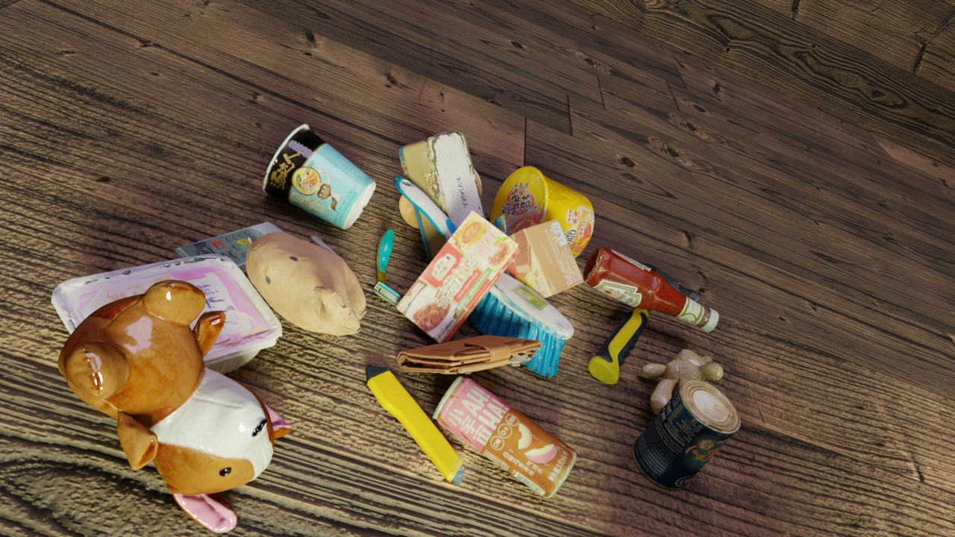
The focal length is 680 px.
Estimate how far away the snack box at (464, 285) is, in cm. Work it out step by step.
Edge pixels: (497, 228), (418, 327)
Physical size parallel to the image plane ≈ 15.3 cm
Apparent size = √((497 - 418)² + (327 - 228)²) = 127 px
Depth = focal length · physical size / apparent size = 680 · 15.3 / 127 = 81.9 cm
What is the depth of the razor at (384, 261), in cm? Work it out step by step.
Edge pixels: (386, 230), (394, 306)
Physical size parallel to the image plane ≈ 9.9 cm
Apparent size = √((394 - 386)² + (306 - 230)²) = 76 px
Depth = focal length · physical size / apparent size = 680 · 9.9 / 76 = 88.6 cm
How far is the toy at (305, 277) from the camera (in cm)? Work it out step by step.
Edge pixels: (246, 257), (366, 308)
Physical size parallel to the image plane ≈ 13.3 cm
Apparent size = √((366 - 246)² + (308 - 257)²) = 130 px
Depth = focal length · physical size / apparent size = 680 · 13.3 / 130 = 69.6 cm
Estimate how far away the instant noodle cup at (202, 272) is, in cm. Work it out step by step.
Edge pixels: (57, 285), (275, 343)
Physical size parallel to the image plane ≈ 21.6 cm
Apparent size = √((275 - 57)² + (343 - 285)²) = 226 px
Depth = focal length · physical size / apparent size = 680 · 21.6 / 226 = 65.0 cm
